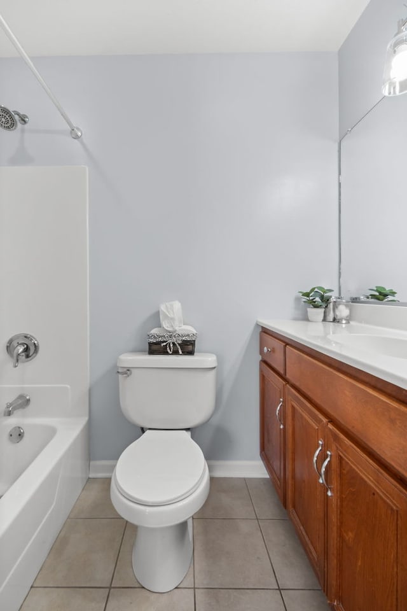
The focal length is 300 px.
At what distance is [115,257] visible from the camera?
1.67 meters

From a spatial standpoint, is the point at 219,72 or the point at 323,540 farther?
the point at 219,72

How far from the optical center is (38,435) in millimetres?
1562

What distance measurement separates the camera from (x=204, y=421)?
144 centimetres

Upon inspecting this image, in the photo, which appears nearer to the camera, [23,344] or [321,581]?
[321,581]

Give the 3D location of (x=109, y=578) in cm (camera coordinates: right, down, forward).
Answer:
(-34, 99, 108)

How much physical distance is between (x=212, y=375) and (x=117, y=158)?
51.0 inches

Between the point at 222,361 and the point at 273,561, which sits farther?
the point at 222,361

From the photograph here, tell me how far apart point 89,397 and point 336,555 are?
134 cm

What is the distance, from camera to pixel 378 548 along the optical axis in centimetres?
64

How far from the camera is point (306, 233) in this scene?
5.54ft

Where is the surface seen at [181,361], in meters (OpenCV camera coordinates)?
(-0.11, 0.27, 1.43)

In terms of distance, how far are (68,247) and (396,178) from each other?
1.63 m

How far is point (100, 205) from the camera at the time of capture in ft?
5.47

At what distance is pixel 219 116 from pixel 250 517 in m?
2.07

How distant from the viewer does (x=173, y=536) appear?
1.06 meters

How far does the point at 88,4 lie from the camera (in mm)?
1391

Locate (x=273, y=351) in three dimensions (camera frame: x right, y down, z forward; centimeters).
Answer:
(33, 22, 142)

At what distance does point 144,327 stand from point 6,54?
170 centimetres

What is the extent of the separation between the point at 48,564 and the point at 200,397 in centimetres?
85

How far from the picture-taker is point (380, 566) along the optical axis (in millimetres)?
637

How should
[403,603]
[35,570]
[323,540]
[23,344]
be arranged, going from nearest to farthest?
1. [403,603]
2. [323,540]
3. [35,570]
4. [23,344]

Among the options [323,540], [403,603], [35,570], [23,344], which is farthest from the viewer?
[23,344]
